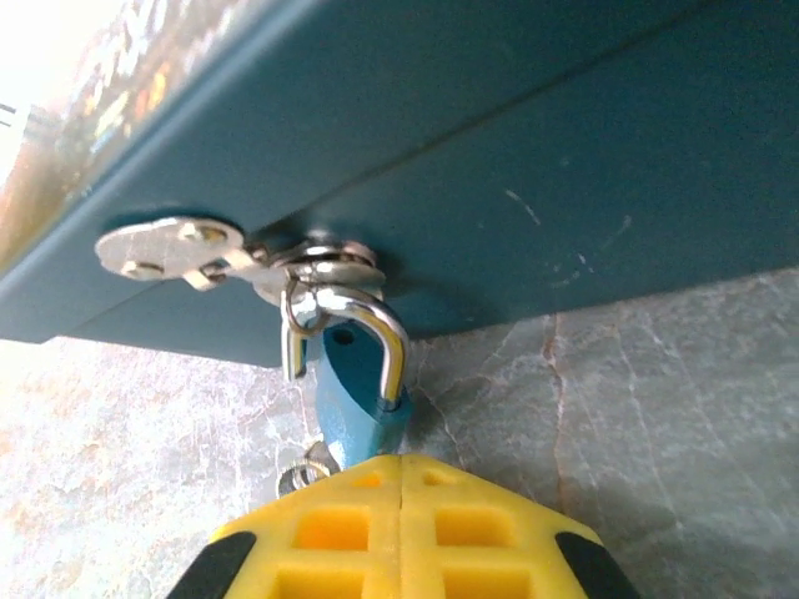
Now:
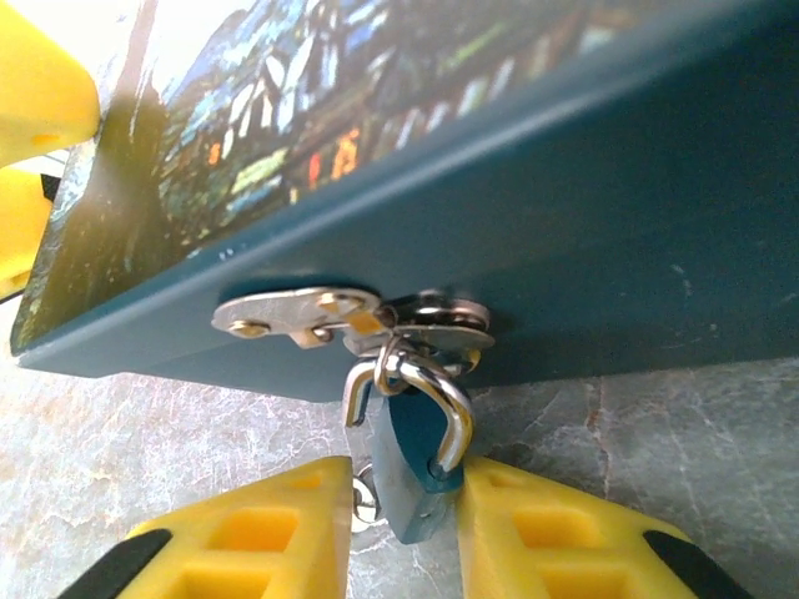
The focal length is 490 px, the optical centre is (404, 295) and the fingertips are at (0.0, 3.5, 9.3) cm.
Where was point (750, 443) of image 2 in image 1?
[695, 357]
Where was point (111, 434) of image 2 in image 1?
[99, 402]
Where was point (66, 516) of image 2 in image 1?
[59, 483]
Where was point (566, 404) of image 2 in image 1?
[523, 335]
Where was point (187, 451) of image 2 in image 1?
[169, 411]
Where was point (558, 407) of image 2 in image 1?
[516, 338]
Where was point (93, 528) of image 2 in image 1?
[83, 492]
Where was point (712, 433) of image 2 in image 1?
[660, 351]
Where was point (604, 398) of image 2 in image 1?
[560, 326]
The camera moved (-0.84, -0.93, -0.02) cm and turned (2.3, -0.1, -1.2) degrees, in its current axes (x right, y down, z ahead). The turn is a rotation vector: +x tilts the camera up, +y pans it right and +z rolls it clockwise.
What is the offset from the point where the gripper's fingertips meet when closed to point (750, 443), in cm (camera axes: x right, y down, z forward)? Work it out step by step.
In image 1: (695, 357)
Lens distortion: small
Corrected for the turn = (695, 357) rotated by (-2.3, 0.1, 1.2) degrees = (696, 383)
Shift in y = 383 − 443 = -60 px
Pixels from centre = 383 − 295 = 88 px
Depth = (focal length × move down − pixels from centre × move ahead) ÷ shift = (490 × (-0.93) − 88 × (-0.02)) ÷ (-60) = (-455.7 − (-1.76)) ÷ (-60) = -453.94 ÷ (-60) = 7.6 cm
Right of the camera = (x − centre x) × depth ÷ focal length = (750 − 404) × 7.6 ÷ 490 = 5.4 cm
Down from the camera = (y − centre y) × depth ÷ focal length = (443 − 295) × 7.6 ÷ 490 = 2.3 cm
From the fingertips = (right, down, depth) − fingertips = (5.4, 2.3, 7.6) − (0.0, 3.5, 9.3) = (5.4, -1.2, -1.7) cm
Would closing now pinch that exact spot? no
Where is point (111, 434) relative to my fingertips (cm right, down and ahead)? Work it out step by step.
In image 1: (99, 402)
Lens distortion: small
Corrected for the turn = (99, 402) rotated by (-2.3, 0.1, 1.2) degrees = (95, 416)
Shift in y = 416 − 434 = -18 px
Pixels from centre = 416 − 295 = 121 px
Depth = (focal length × move down − pixels from centre × move ahead) ÷ shift = (490 × (-0.93) − 121 × (-0.02)) ÷ (-18) = (-455.7 − (-2.42)) ÷ (-18) = -453.28 ÷ (-18) = 25.2 cm
Right of the camera ≈ -15.3 cm
Down from the camera ≈ 7.3 cm
From the fingertips = (right, down, depth) − fingertips = (-15.3, 7.3, 25.2) − (0.0, 3.5, 9.3) = (-15.3, 3.8, 15.9) cm
Would closing now pinch that exact spot? no
